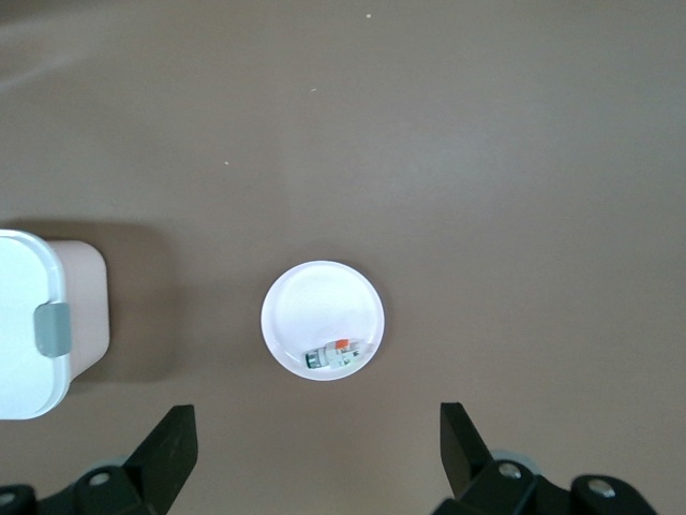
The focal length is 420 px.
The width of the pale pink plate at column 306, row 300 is 18.6 centimeters.
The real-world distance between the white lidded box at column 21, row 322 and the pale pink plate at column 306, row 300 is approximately 35.8 centimeters.
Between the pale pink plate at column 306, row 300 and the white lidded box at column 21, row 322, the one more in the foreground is the white lidded box.
